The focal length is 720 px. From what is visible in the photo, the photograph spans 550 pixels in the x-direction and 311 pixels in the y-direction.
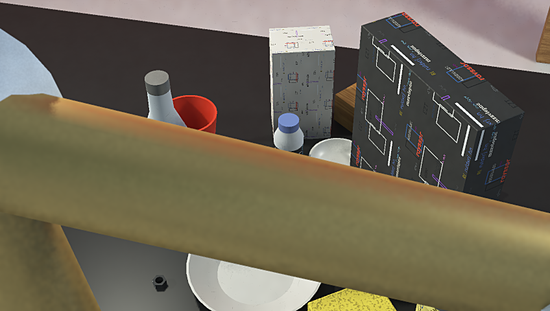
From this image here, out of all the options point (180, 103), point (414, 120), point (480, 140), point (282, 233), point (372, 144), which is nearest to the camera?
point (282, 233)

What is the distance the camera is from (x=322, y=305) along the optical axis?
0.877 meters

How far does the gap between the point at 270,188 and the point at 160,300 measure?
0.664 meters

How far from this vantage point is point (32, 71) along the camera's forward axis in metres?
0.318

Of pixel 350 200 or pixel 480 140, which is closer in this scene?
pixel 350 200

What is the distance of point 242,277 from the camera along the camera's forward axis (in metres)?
0.950

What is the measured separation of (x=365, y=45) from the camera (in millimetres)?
867

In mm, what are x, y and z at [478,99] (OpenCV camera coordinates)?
(215, -59, 756)

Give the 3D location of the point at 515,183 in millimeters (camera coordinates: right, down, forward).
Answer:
(359, 41, 1073)

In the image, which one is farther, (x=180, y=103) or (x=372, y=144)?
(x=180, y=103)

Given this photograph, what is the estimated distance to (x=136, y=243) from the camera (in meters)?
1.000

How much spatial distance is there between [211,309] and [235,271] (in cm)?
8.0

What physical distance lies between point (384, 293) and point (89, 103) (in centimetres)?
98.0

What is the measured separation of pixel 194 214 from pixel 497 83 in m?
1.042

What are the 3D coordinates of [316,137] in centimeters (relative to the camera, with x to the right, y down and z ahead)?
(6.7, -2.9, 114.6)

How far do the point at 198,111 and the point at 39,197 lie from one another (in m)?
0.788

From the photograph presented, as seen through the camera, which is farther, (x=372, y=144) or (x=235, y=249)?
(x=372, y=144)

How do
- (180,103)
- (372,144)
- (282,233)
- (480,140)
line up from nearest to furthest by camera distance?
(282,233) → (480,140) → (372,144) → (180,103)

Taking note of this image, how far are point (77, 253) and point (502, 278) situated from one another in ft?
2.537

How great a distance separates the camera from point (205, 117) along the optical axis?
108.5cm

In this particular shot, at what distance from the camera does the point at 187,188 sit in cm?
30.2

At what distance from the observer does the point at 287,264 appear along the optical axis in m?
0.314

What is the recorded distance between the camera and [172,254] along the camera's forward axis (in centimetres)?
98.5
